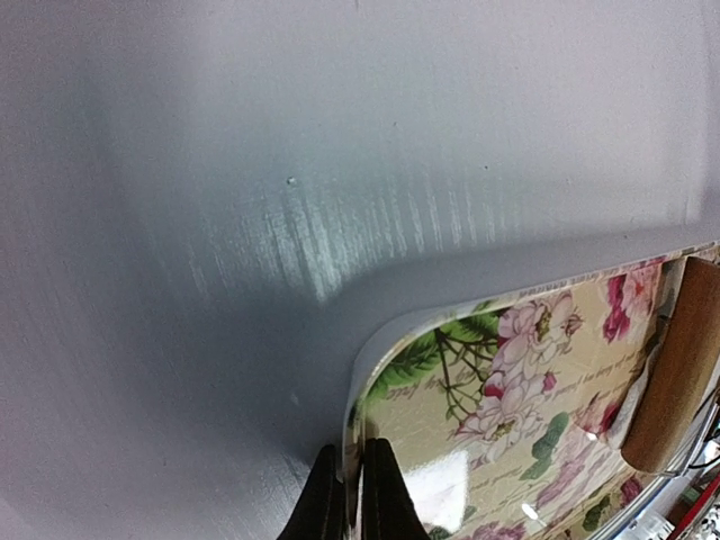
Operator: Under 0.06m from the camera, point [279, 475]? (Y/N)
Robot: N.
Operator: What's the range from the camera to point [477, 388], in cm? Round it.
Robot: I'd say 11cm.
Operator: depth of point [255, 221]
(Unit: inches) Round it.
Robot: Depth: 3in.
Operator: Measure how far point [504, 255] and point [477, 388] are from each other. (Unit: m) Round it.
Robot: Around 0.04m, point to point.
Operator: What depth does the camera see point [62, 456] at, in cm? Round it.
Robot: 7cm from the camera.
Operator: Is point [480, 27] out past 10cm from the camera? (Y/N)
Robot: N.
